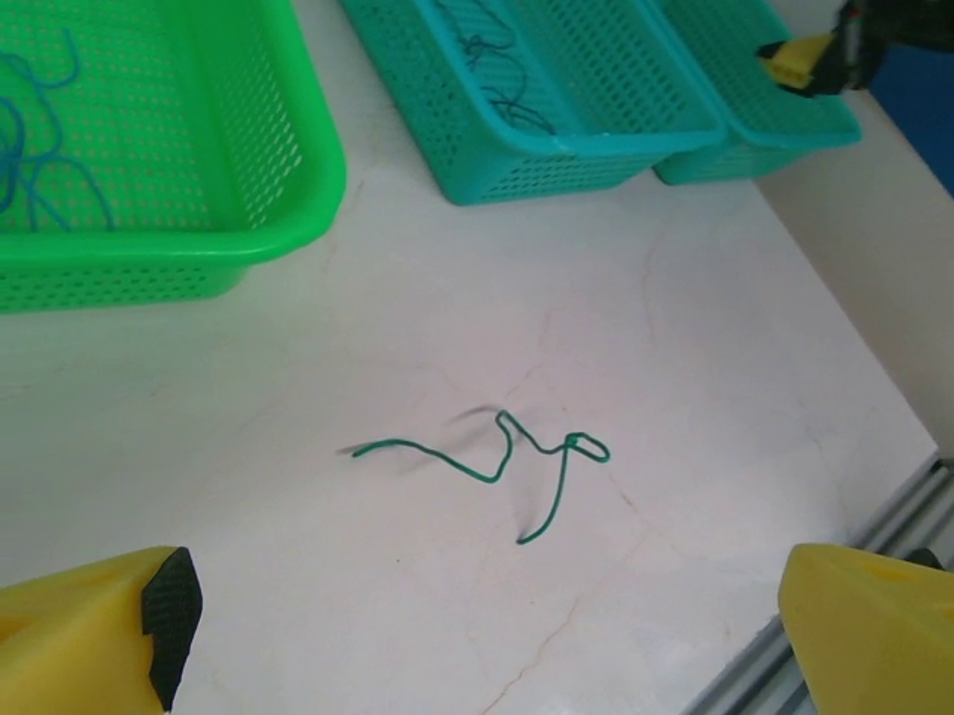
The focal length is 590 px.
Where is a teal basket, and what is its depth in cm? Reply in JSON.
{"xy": [528, 97], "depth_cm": 55.4}
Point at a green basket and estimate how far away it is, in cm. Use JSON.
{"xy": [194, 115], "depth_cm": 36.8}
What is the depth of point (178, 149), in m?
0.356
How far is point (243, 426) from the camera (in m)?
0.304
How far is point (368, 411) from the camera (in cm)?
34.0
